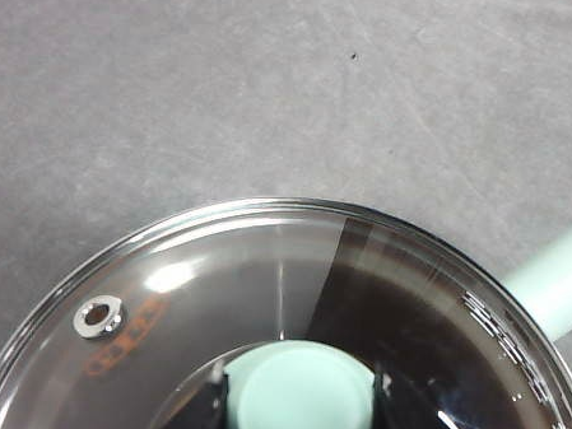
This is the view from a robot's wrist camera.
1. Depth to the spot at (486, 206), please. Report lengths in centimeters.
35.8 cm.
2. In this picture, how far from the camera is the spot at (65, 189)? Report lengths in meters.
0.369 m.
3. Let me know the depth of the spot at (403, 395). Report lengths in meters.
0.103 m.
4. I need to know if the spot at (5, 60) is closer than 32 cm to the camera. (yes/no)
No.
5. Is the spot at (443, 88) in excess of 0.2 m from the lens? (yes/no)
Yes.
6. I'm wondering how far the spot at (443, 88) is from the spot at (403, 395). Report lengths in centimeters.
34.4 cm.
